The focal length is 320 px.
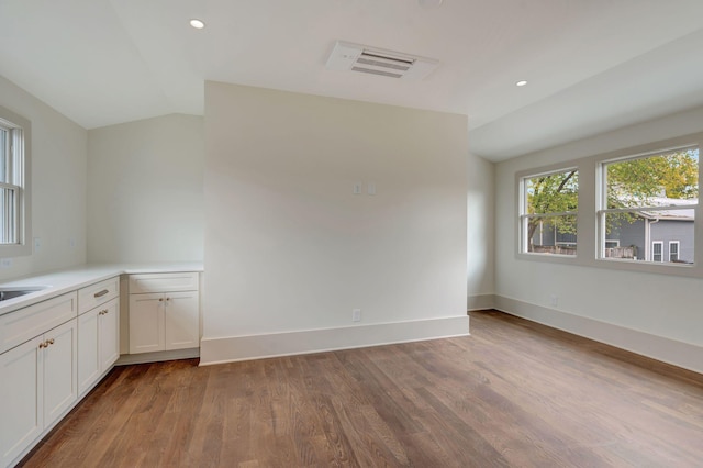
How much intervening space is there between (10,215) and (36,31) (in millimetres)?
1391

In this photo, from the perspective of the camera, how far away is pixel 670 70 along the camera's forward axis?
2568 mm

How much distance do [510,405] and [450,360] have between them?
824mm

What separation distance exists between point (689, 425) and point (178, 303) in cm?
399

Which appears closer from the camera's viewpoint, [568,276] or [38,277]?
[38,277]

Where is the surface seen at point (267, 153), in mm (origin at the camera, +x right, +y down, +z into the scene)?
(-835, -802, 3156)

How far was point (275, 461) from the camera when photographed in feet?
5.71

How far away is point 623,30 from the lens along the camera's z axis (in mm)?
2193

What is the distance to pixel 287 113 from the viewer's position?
322cm

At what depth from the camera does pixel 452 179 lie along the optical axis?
3.83m

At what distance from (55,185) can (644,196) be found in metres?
5.92

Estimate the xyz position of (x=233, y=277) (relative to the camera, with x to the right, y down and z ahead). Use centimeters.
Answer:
(-114, 42, 308)

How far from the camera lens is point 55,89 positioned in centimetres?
265

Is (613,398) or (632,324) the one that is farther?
(632,324)

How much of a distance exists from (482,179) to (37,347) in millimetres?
5420

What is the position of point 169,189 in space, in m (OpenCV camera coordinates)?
(-2.08, -0.51, 3.63)

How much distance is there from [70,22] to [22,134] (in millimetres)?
1078

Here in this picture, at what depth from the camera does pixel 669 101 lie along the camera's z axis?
293 cm

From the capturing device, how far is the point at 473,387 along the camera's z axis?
257 cm

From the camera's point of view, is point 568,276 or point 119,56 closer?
point 119,56

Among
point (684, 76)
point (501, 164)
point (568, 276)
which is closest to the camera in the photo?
point (684, 76)

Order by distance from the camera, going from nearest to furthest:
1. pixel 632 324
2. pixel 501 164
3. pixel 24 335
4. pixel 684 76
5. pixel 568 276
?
pixel 24 335 → pixel 684 76 → pixel 632 324 → pixel 568 276 → pixel 501 164

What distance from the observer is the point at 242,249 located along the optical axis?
3.10 meters
